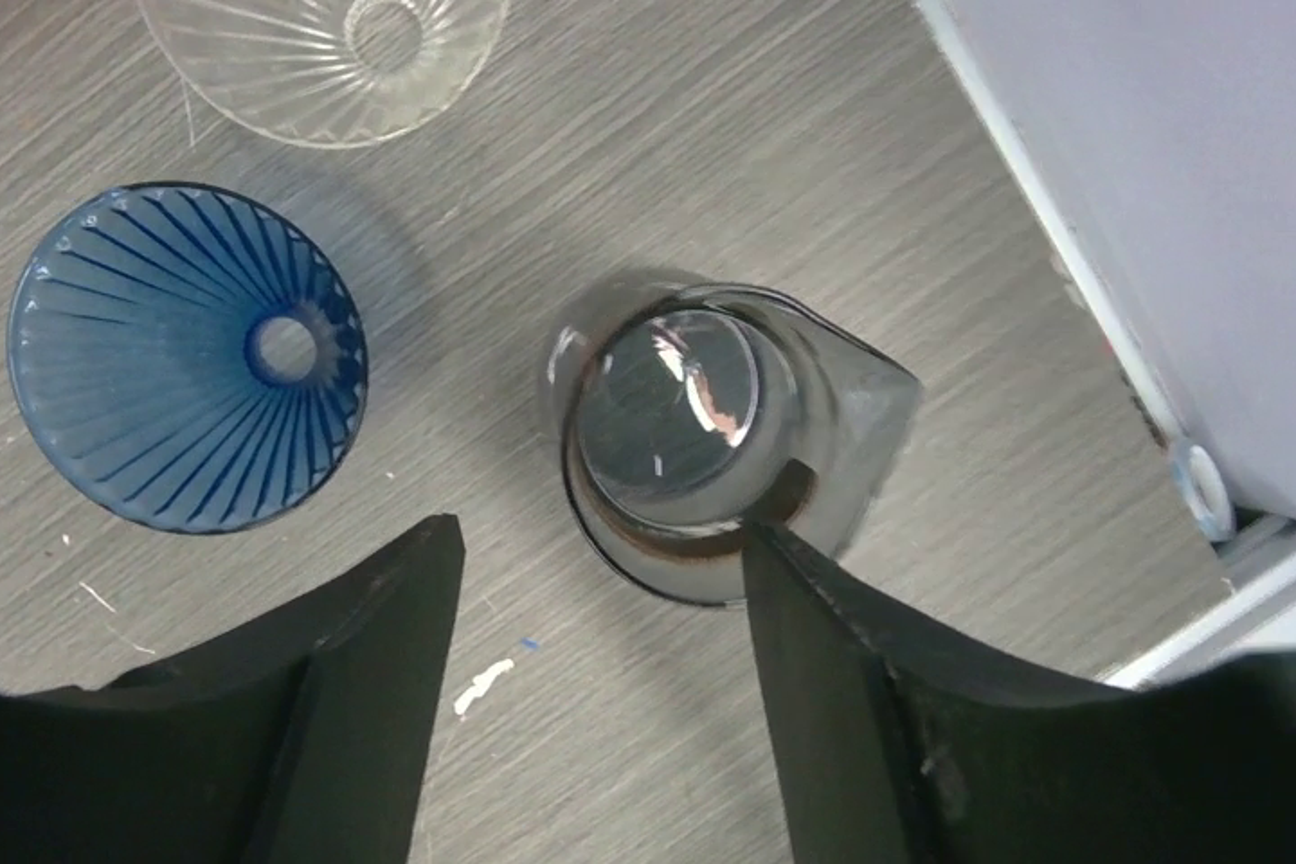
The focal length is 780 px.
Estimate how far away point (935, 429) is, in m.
0.307
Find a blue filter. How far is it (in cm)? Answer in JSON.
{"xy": [186, 328], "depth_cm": 24.7}
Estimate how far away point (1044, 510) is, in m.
0.316
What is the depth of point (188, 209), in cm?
20.8
